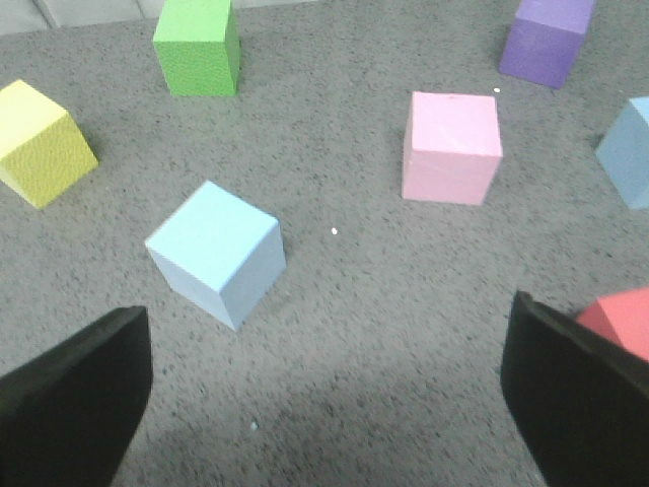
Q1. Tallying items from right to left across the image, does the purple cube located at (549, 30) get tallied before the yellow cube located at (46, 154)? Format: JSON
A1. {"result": "yes"}

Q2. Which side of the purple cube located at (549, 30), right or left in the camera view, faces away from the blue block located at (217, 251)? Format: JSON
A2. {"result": "right"}

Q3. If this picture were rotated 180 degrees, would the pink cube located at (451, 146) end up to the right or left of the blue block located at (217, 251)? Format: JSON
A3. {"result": "left"}

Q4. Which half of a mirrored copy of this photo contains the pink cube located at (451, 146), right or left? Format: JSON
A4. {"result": "left"}

